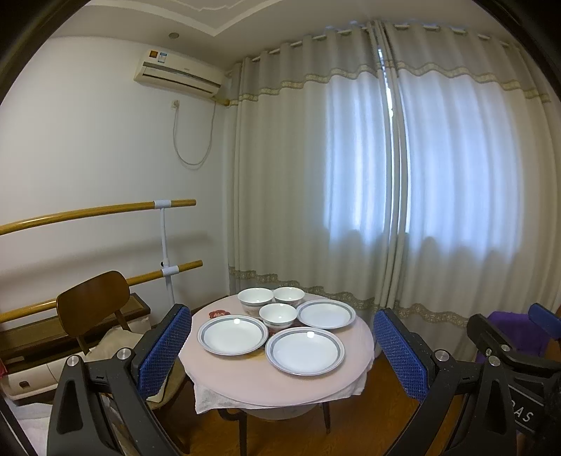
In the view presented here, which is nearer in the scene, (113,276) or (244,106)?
(113,276)

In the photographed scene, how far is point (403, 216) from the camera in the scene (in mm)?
1172

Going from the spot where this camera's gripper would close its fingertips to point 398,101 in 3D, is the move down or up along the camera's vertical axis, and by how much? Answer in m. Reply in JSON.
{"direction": "up", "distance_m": 0.911}

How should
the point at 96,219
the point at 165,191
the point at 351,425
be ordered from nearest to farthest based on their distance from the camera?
the point at 351,425, the point at 96,219, the point at 165,191

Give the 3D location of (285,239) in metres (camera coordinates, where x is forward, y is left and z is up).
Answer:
(1.705, -0.046, 0.047)

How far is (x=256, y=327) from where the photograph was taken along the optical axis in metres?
0.559

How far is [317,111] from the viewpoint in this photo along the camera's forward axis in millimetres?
1305

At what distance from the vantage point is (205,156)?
191.2cm

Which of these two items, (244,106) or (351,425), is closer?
(351,425)

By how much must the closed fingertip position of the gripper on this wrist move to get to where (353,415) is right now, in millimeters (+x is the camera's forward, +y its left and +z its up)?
(690, -374, -817)

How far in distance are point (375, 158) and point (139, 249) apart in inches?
71.77

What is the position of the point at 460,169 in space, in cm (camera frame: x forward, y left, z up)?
(92.9, -108.2, 44.9)

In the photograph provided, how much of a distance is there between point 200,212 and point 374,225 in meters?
1.514

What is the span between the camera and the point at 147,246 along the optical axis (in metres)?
1.561

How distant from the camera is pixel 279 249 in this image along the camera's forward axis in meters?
1.753

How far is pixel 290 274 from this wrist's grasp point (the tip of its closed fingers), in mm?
1625

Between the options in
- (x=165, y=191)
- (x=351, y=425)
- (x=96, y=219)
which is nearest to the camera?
(x=351, y=425)

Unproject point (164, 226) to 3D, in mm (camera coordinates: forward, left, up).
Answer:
(1432, 826, 132)

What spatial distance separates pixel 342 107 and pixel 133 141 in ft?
5.078

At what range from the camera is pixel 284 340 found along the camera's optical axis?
0.502 metres

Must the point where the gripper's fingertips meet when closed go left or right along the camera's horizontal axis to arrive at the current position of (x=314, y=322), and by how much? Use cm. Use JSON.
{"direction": "right", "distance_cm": 9.7}

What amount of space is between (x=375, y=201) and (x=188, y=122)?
1.707 m

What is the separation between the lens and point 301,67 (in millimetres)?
1237

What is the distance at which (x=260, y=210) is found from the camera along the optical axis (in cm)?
177.3

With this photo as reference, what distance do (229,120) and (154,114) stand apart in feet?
2.476

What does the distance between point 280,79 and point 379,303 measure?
1771 millimetres

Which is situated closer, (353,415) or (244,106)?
(353,415)
